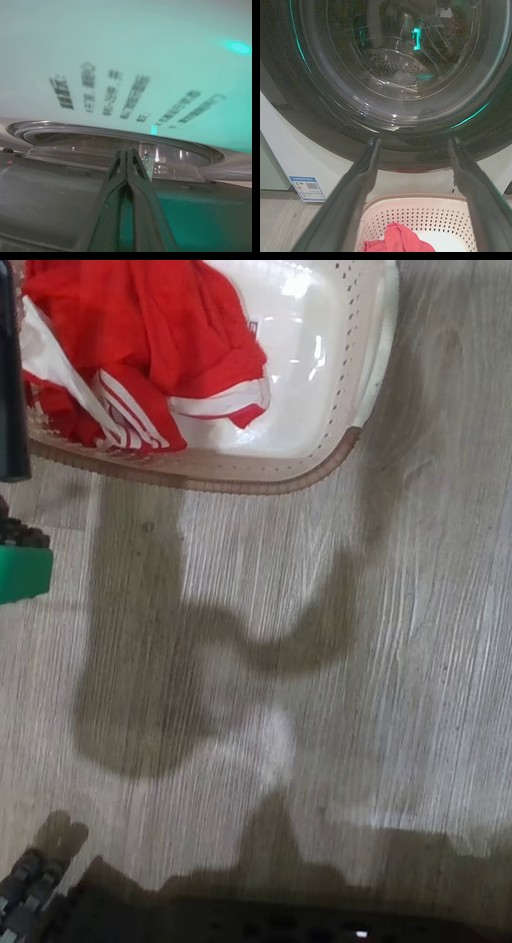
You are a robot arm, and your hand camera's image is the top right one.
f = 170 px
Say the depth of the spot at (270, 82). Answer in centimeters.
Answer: About 30 cm.
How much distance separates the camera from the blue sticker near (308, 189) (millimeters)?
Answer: About 522 mm.
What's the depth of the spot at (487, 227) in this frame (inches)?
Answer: About 2 in.
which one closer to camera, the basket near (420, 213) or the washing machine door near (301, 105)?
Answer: The washing machine door.
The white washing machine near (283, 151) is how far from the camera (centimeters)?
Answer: About 44 cm.
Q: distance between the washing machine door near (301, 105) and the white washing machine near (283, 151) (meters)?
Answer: About 0.17 m.
